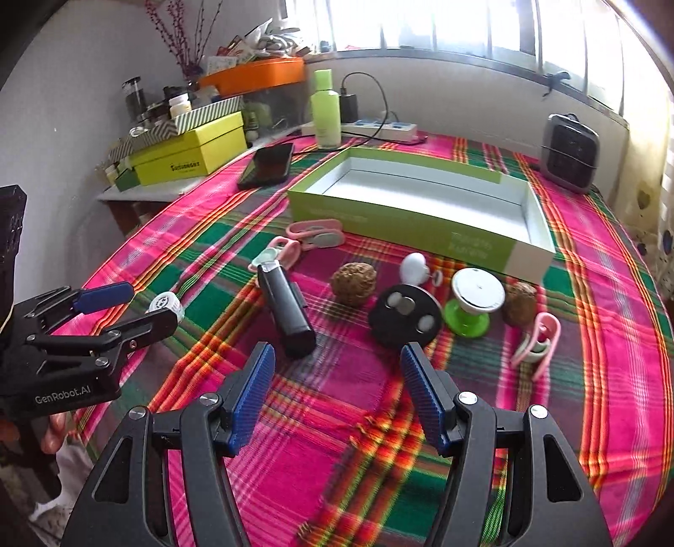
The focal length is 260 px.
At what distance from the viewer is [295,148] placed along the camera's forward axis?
0.46 metres

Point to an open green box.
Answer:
[421, 205]

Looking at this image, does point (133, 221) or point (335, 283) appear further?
point (133, 221)

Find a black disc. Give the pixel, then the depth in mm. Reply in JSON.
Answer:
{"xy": [405, 322], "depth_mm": 144}

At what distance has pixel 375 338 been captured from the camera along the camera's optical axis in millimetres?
155

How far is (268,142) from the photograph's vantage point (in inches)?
21.36

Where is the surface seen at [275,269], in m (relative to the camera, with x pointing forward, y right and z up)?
(0.171, -0.040, 0.009)

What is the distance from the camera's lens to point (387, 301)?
159 millimetres

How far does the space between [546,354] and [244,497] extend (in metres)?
0.19

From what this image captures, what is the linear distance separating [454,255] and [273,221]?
181 mm

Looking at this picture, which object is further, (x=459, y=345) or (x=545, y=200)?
(x=545, y=200)

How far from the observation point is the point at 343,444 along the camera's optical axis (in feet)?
0.37

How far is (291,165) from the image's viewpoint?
15.00 inches

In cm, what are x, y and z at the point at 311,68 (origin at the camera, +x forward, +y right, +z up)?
(55.8, -6.7, 61.9)

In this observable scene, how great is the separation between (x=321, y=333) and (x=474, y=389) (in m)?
0.10

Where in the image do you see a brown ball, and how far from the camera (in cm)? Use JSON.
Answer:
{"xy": [354, 283], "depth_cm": 15.9}

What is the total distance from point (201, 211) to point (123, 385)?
0.803ft

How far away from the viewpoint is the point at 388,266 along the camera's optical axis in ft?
0.66

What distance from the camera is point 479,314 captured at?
5.42 inches

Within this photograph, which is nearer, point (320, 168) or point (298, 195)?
point (298, 195)

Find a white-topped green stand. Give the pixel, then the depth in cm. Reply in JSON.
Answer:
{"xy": [474, 304], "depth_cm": 13.0}
